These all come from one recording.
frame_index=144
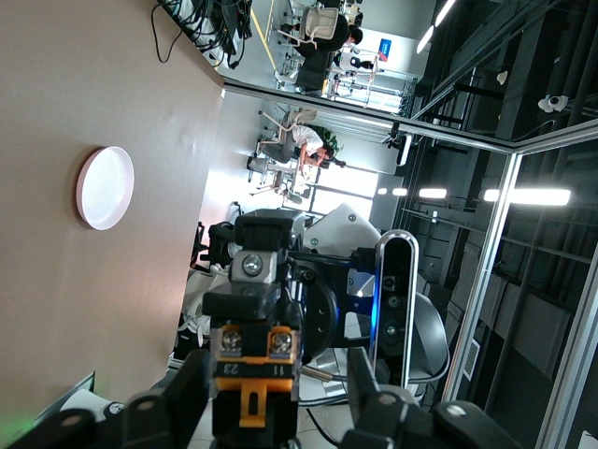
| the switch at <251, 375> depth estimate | 0.120 m |
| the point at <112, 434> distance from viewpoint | 0.105 m |
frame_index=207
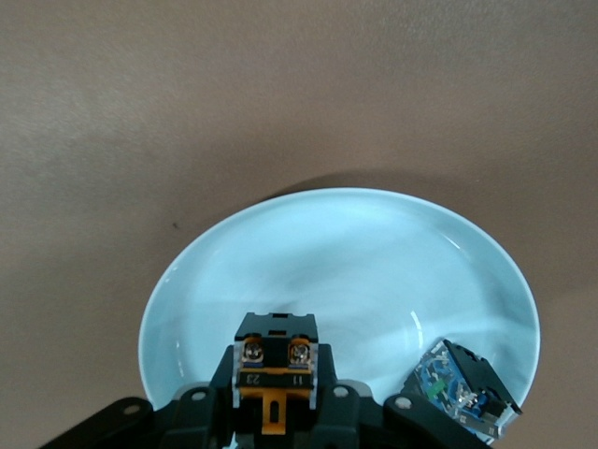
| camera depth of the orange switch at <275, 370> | 0.117 m |
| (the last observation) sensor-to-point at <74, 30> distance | 0.142 m |
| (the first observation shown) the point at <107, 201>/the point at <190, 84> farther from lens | the point at <190, 84> |
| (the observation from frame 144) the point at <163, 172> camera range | 1.105 m |
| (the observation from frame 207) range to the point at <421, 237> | 0.168 m |
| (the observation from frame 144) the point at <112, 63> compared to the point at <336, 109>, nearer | the point at <112, 63> |
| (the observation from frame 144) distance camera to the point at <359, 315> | 0.237 m |
